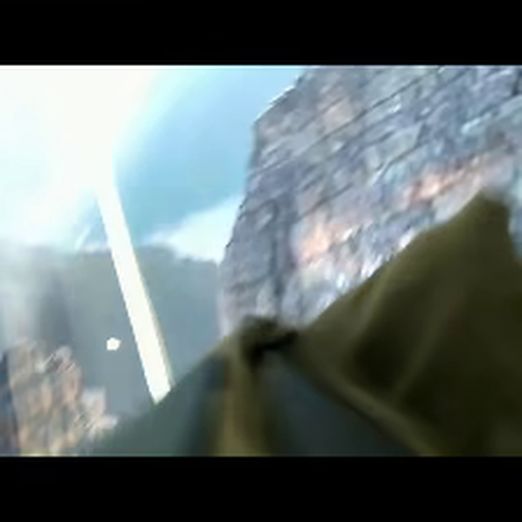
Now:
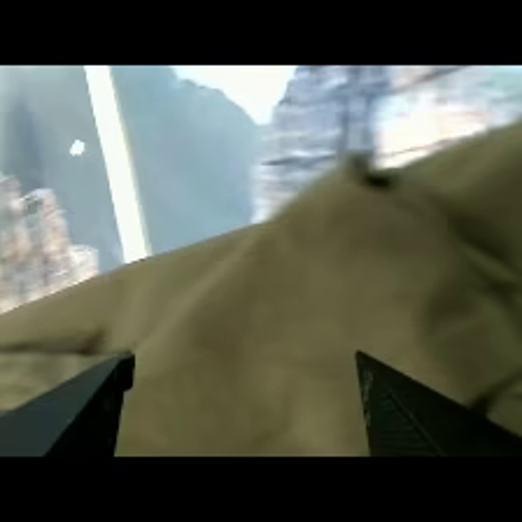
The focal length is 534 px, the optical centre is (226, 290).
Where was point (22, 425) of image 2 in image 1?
on the gripper
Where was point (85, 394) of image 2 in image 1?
on the gripper
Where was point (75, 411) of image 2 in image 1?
on the gripper
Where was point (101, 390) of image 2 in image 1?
on the gripper
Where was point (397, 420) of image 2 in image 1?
on the gripper
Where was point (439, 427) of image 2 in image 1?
on the gripper
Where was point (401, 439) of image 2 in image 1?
on the gripper
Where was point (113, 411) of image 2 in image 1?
on the gripper
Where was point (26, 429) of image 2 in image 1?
on the gripper
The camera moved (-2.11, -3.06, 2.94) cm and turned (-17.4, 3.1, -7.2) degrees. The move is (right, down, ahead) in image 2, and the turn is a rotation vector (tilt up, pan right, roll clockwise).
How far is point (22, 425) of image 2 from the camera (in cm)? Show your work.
Same point in image 1: it moves with the camera, so can't triangulate
Depth by eye: about 11.4 cm
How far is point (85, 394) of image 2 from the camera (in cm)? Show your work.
Same point in image 1: it moves with the camera, so can't triangulate
Depth by eye: about 13.1 cm
